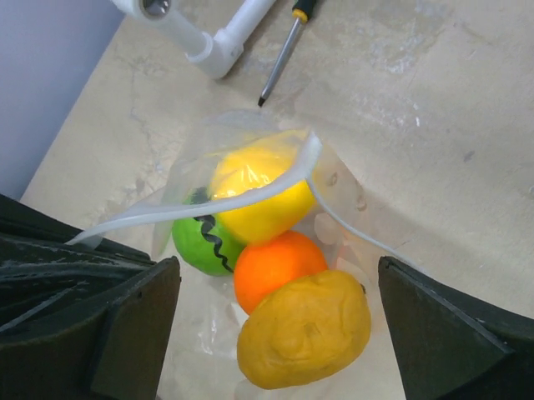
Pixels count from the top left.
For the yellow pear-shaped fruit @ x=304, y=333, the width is 2 inches.
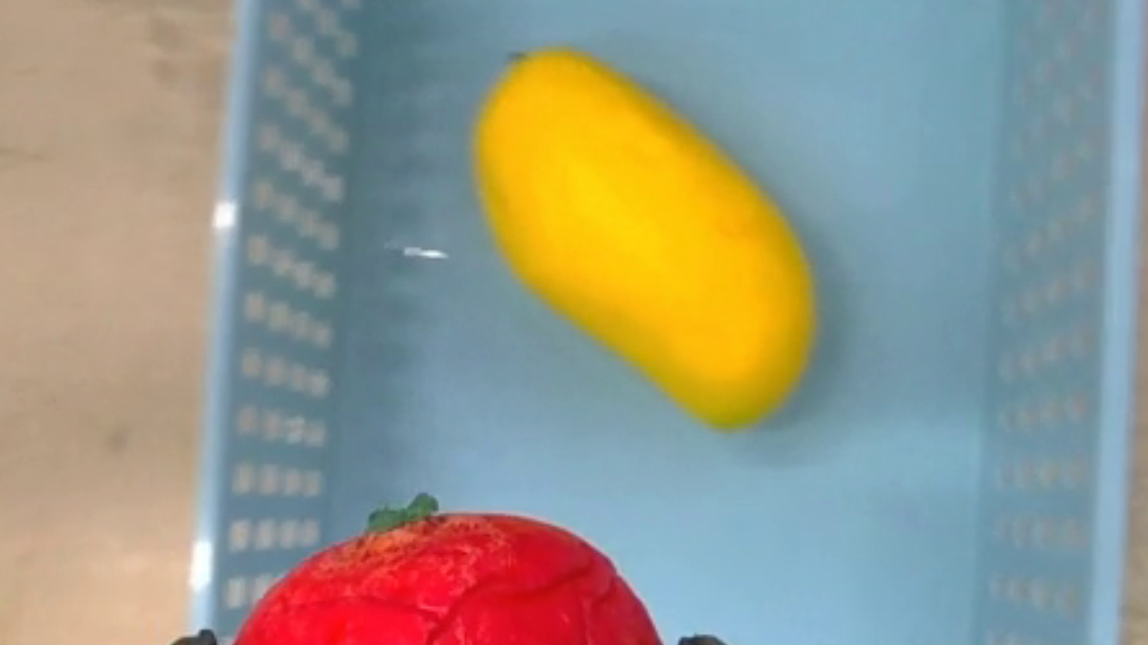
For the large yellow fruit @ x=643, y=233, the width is 2 inches.
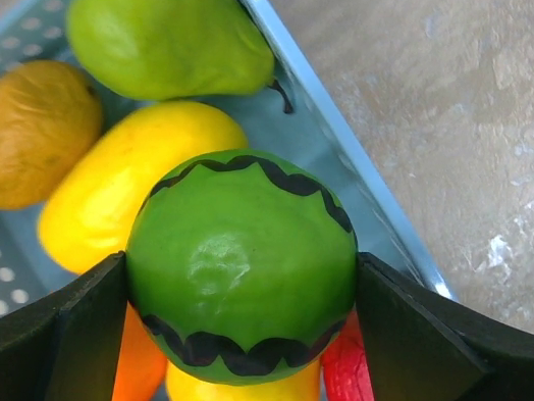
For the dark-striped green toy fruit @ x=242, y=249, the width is 3 inches.
